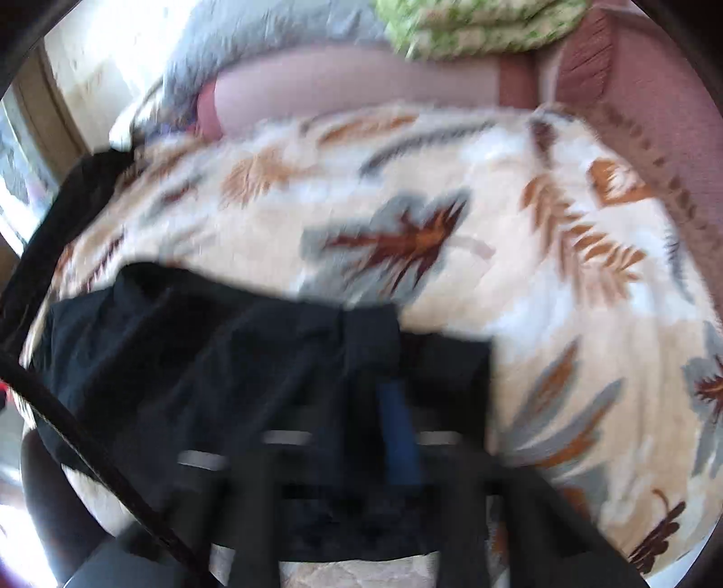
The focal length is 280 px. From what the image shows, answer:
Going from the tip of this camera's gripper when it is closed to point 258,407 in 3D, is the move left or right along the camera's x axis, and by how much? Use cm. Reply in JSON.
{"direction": "left", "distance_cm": 5.9}

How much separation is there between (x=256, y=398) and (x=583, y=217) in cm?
32.3

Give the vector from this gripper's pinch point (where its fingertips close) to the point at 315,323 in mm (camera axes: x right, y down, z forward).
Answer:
(-27, -29, 39)

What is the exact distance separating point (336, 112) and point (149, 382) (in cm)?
54.0

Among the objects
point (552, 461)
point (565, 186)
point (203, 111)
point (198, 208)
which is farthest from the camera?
point (203, 111)

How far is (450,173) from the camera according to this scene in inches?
9.83

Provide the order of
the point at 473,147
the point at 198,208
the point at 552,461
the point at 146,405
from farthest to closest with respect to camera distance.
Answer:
1. the point at 198,208
2. the point at 473,147
3. the point at 146,405
4. the point at 552,461

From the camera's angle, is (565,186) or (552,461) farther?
(565,186)

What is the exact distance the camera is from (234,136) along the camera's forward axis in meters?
0.470

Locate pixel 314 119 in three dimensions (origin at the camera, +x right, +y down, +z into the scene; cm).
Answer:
(-8.0, -36.0, 42.7)

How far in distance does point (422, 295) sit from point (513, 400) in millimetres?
88

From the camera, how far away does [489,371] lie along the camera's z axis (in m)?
0.135

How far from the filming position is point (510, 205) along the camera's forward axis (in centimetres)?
19.0

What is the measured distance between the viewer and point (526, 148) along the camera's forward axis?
0.810ft

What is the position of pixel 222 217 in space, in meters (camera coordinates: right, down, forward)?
(-0.156, -0.108, 0.282)

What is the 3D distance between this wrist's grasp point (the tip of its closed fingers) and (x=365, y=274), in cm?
9.4

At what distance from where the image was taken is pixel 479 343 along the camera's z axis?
145mm

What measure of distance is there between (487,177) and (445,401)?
0.208 metres

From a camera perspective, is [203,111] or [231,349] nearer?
[231,349]

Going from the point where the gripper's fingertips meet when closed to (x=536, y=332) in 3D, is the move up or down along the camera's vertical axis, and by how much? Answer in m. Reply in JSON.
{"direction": "up", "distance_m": 0.024}

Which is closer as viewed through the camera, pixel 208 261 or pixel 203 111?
pixel 208 261

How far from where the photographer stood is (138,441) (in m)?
0.143

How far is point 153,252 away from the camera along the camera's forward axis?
0.278 metres

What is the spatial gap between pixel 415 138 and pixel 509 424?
0.346 m

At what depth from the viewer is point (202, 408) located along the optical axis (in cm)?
15.4

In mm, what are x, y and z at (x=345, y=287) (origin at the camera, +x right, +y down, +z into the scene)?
(-9, -16, 196)

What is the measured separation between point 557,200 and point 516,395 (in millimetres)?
216
